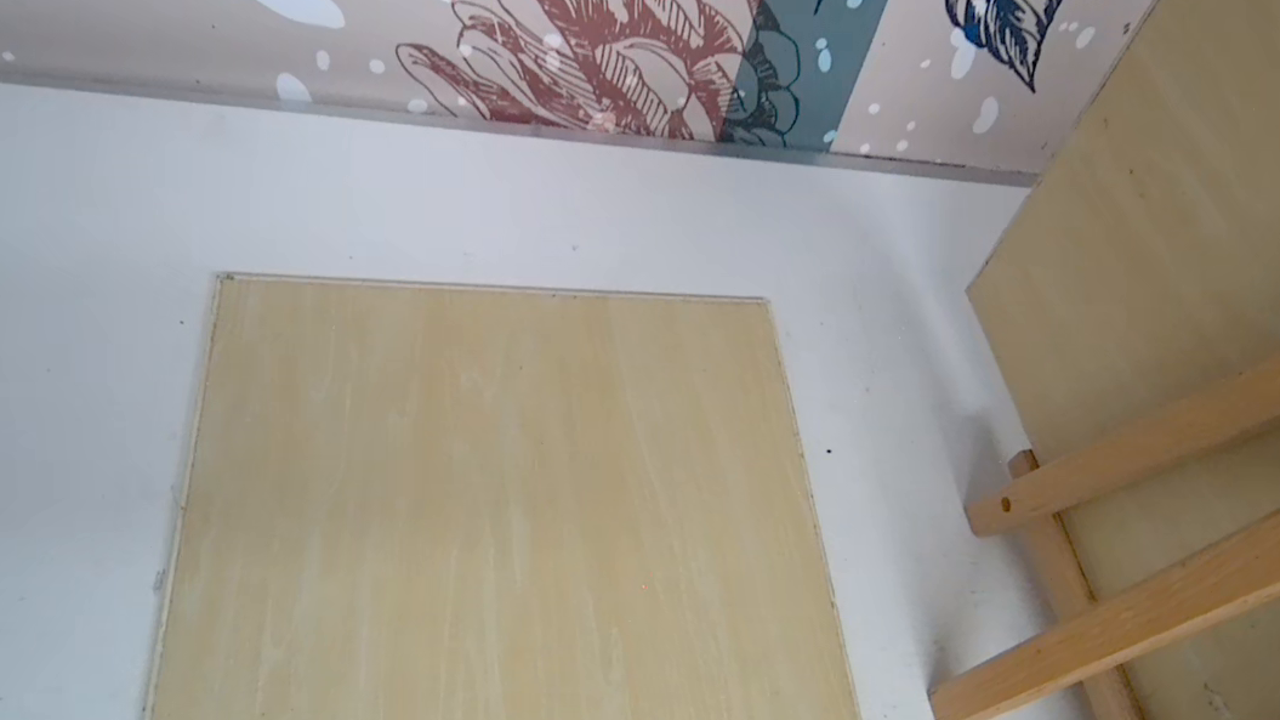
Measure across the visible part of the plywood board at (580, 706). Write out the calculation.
Real size: about 29.0 cm
Edges: (150, 709), (853, 705)
Apparent size = sqrt((853 - 150)^2 + (709 - 705)^2) = 703 px
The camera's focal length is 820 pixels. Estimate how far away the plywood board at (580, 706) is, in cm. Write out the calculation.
Distance from the camera = focal length * real size / apparent size = 820 * 29.0 / 703 = 33.8 cm
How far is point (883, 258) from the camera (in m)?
0.538
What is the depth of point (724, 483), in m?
0.412
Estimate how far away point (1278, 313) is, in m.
0.278
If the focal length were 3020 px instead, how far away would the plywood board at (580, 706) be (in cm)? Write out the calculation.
Distance from the camera = focal length * real size / apparent size = 3020 * 29.0 / 703 = 124.6 cm
